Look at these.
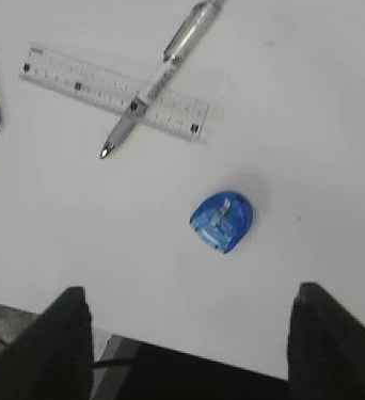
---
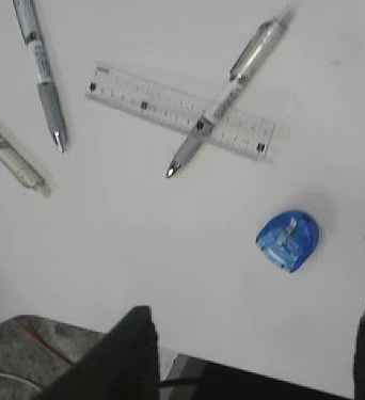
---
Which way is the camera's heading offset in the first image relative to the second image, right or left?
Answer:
right
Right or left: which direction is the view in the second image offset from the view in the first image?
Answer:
left
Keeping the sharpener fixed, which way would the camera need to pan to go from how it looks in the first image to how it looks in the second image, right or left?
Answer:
left
